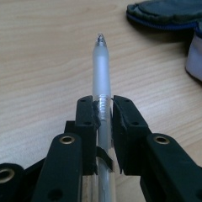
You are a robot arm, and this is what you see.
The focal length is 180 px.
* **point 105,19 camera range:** 24 centimetres
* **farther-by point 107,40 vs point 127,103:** 12 centimetres
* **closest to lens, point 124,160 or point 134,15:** Point 124,160
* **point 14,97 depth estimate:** 15 centimetres
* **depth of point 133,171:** 8 centimetres
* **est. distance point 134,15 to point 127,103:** 18 centimetres
